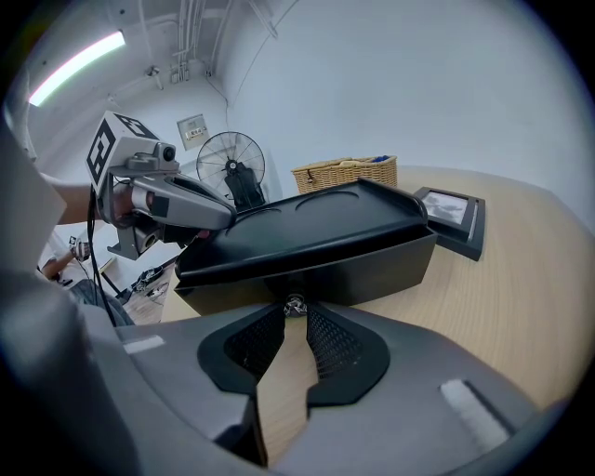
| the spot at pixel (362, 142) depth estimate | 0.715 m. |
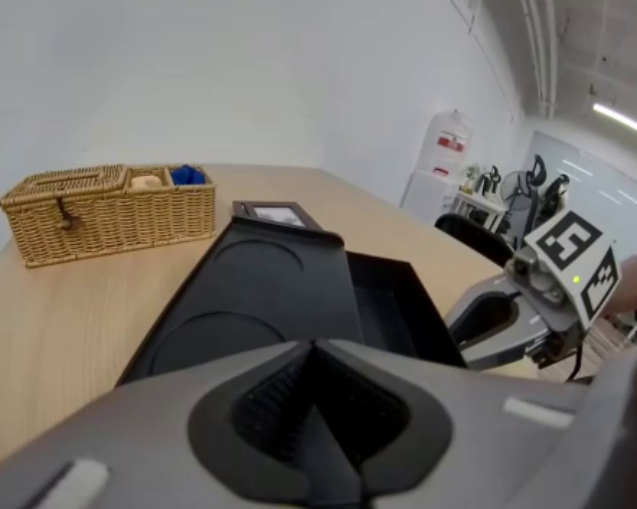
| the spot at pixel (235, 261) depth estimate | 0.190 m. |
